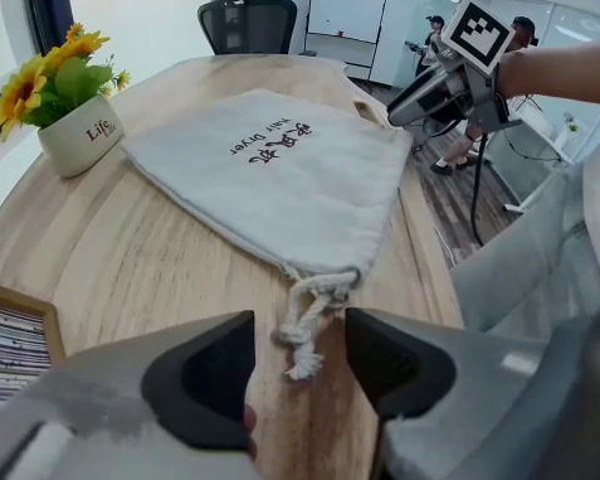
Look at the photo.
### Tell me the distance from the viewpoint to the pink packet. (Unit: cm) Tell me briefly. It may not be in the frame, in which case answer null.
null

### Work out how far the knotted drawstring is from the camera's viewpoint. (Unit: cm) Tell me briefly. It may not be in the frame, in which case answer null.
10.5 cm or so.

